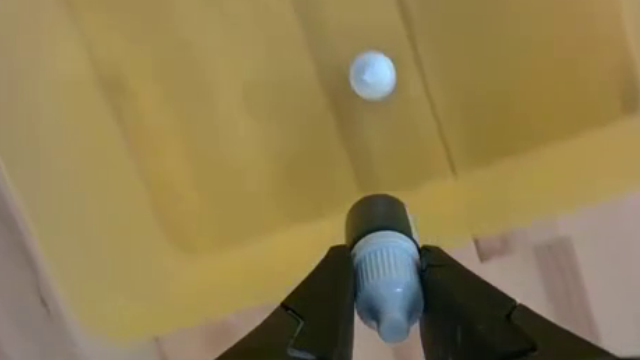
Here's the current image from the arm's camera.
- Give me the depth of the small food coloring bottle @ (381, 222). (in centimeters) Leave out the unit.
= 11.1
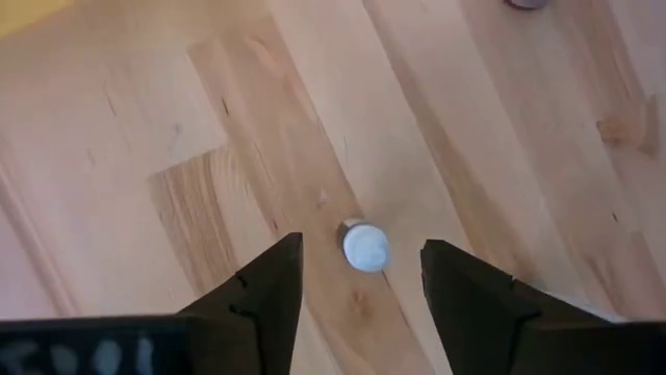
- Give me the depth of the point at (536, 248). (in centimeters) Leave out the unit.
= 17.5
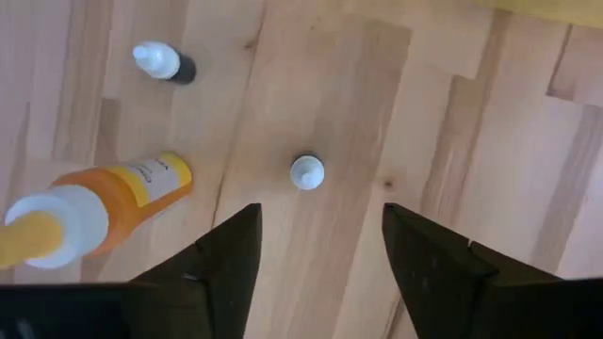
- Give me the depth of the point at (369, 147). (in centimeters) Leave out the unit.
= 19.0
